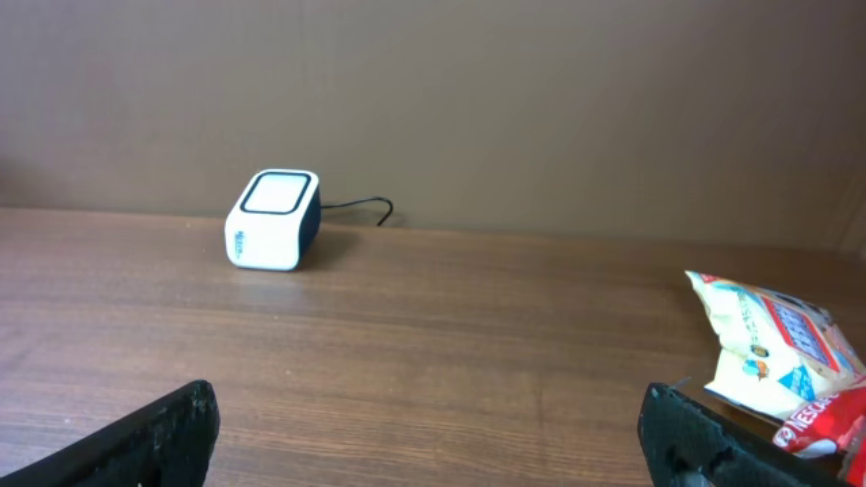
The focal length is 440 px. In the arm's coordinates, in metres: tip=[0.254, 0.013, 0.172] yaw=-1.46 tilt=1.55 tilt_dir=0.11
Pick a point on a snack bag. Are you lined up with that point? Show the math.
Snack bag: at (771, 355)
Going straight down, the gripper lands: below the image
Error right in the image: about 0.269 m
Error up in the image: about 0.195 m
Image right, in the arm's axes = (cos(yaw), sin(yaw)) = (cos(-1.46), sin(-1.46)) = (0.111, -0.994)
Image up, in the arm's axes = (-sin(yaw), cos(yaw)) = (0.994, 0.111)
Move = error right * image right + error up * image up = 0.269 * (0.111, -0.994) + 0.195 * (0.994, 0.111) = (0.224, -0.246) m
Target = tip + move = (0.254, 0.013) + (0.224, -0.246) = (0.478, -0.233) m
Length of the move = sqrt(0.224^2 + (-0.246)^2) = 0.333 m
Lined up (within 0.02 m)? 0.333 >= 0.02, so no
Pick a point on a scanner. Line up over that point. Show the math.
Scanner: at (272, 219)
Going straight down, the gripper lands: below the image
Error right in the image: about -0.175 m
Error up in the image: about 0.390 m
Image right, in the arm's axes = (cos(yaw), sin(yaw)) = (cos(-1.46), sin(-1.46)) = (0.111, -0.994)
Image up, in the arm's axes = (-sin(yaw), cos(yaw)) = (0.994, 0.111)
Move = error right * image right + error up * image up = -0.175 * (0.111, -0.994) + 0.390 * (0.994, 0.111) = (0.368, 0.217) m
Target = tip + move = (0.254, 0.013) + (0.368, 0.217) = (0.622, 0.230) m
Length of the move = sqrt(0.368^2 + 0.217^2) = 0.427 m
Lined up before moving (within 0.02 m)? 0.427 >= 0.02, so no
